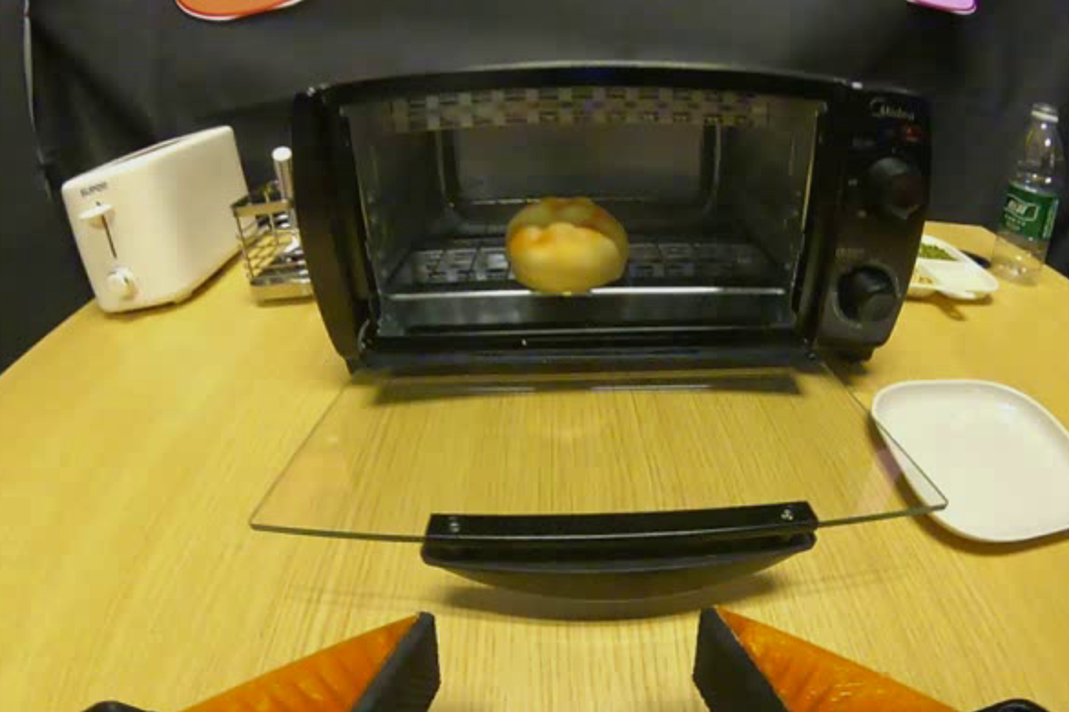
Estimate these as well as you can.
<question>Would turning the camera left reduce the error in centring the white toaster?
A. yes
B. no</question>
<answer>A</answer>
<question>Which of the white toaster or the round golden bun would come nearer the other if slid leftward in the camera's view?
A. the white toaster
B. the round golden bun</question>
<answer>B</answer>
